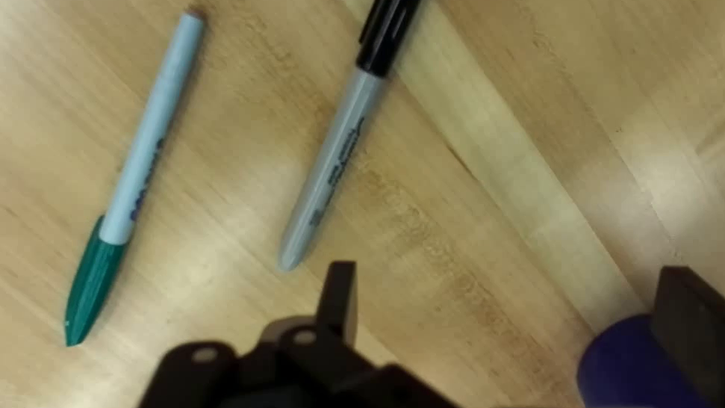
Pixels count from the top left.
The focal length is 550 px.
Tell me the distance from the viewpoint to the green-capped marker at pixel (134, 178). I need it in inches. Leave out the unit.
8.0

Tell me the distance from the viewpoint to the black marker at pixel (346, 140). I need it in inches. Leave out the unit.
7.9

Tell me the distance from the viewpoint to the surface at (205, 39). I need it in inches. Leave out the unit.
7.8

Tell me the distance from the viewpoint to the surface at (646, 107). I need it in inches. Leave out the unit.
8.4

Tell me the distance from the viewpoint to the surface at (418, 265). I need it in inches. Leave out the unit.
9.2

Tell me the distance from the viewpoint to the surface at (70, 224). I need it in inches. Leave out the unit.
8.7

